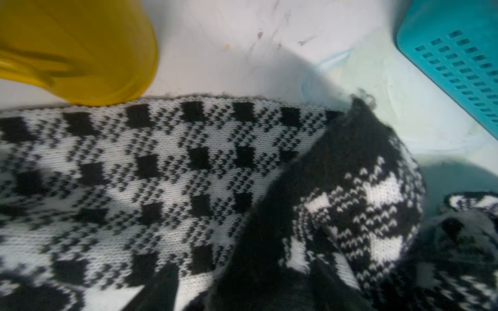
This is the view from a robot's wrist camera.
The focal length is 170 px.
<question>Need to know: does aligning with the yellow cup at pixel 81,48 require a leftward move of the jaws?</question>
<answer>yes</answer>
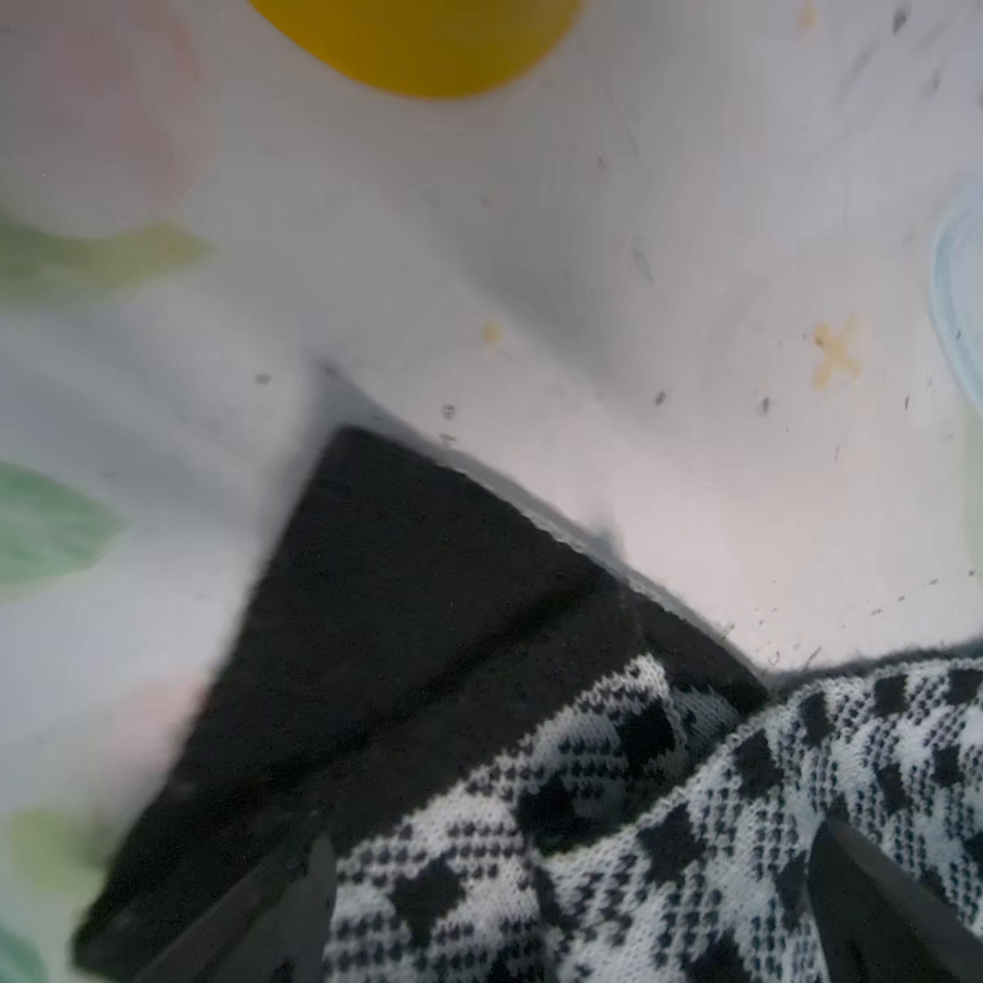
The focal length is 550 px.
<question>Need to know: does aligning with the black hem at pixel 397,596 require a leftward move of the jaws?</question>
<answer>yes</answer>
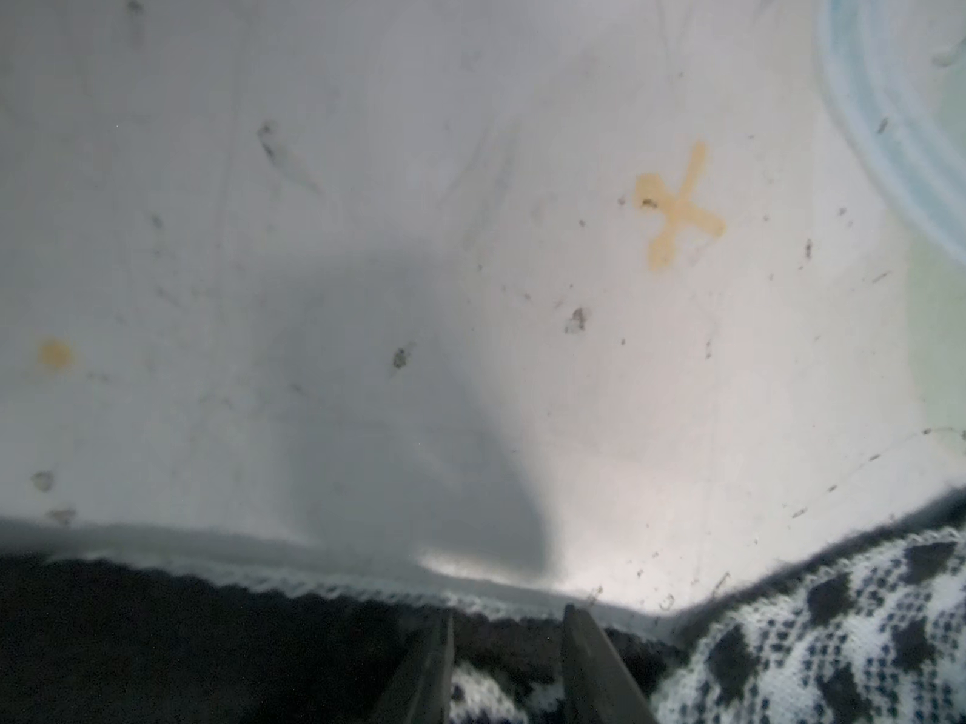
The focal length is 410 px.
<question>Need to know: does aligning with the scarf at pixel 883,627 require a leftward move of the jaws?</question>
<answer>no</answer>
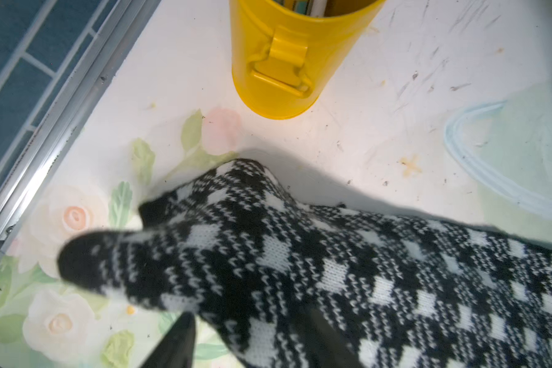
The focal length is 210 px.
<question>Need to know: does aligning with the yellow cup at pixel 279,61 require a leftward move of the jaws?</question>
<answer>no</answer>
